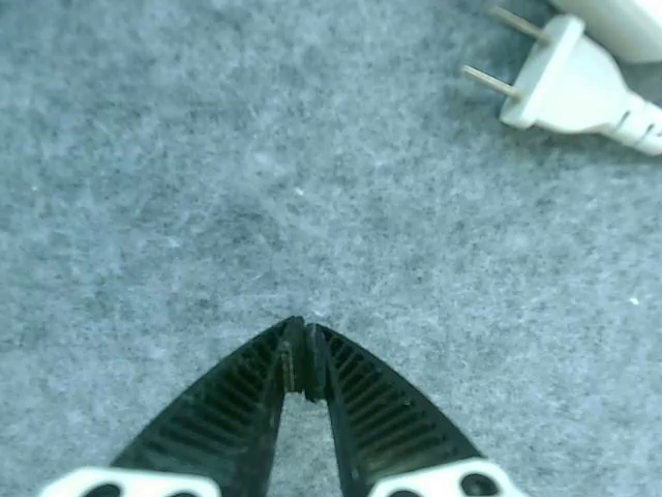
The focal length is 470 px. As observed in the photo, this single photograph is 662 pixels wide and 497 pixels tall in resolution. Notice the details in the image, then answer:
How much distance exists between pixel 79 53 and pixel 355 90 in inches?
2.58

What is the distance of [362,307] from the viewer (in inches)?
4.97

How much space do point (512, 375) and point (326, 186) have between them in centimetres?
7.4

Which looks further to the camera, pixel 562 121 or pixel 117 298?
pixel 117 298

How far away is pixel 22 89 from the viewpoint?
112 mm

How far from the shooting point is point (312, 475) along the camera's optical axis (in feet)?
0.459

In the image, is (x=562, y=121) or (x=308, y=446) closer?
(x=562, y=121)

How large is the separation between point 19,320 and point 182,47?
0.086 metres

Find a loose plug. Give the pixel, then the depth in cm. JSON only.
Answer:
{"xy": [569, 77], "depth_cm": 9.9}

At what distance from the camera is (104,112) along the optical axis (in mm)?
113

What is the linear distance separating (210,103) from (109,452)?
10.7cm

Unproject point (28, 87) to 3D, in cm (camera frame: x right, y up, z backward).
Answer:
(-7.6, 3.9, -11.2)

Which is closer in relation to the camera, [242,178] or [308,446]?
[242,178]

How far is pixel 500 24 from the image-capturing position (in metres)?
0.108

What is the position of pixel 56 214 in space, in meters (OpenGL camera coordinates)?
(-0.074, 0.009, -0.120)

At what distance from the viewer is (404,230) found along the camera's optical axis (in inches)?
4.74

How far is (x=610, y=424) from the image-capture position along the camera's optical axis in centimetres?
13.5

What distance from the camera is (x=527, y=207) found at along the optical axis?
11.9cm
